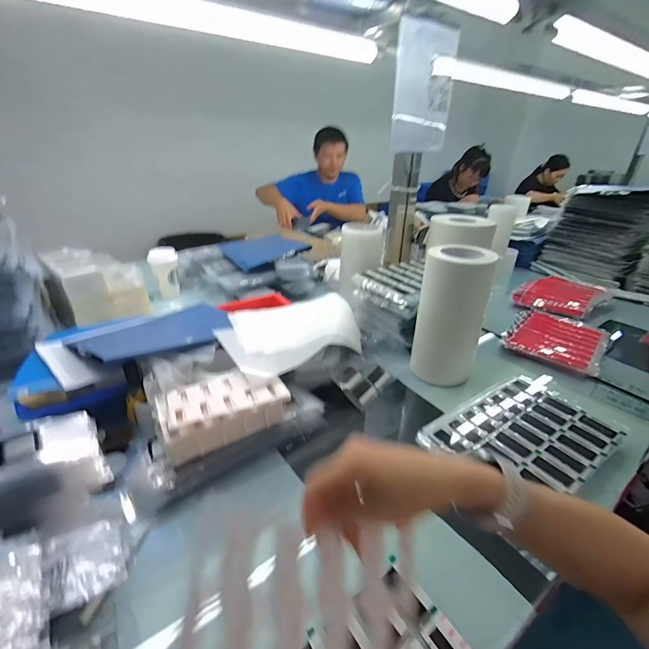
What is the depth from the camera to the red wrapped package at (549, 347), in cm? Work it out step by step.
Opposite edges: (512, 325), (602, 356)
True size across the line of sight ~ 24.8 cm
Apparent size = sqrt((602 - 512)**2 + (356 - 325)**2) = 95 px
Focal length ~ 330 px
Distance from the camera = focal length * true size / apparent size = 330 * 24.8 / 95 = 86.1 cm
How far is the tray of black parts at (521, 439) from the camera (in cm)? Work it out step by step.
Opposite edges: (416, 441), (625, 435)
True size across the line of sight ~ 36.0 cm
Apparent size = sqrt((625 - 416)**2 + (441 - 435)**2) = 209 px
Distance from the camera = focal length * true size / apparent size = 330 * 36.0 / 209 = 56.8 cm
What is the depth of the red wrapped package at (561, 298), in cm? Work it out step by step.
Opposite edges: (512, 300), (610, 295)
True size across the line of sight ~ 32.6 cm
Apparent size = sqrt((610 - 512)**2 + (300 - 295)**2) = 98 px
Distance from the camera = focal length * true size / apparent size = 330 * 32.6 / 98 = 109.8 cm
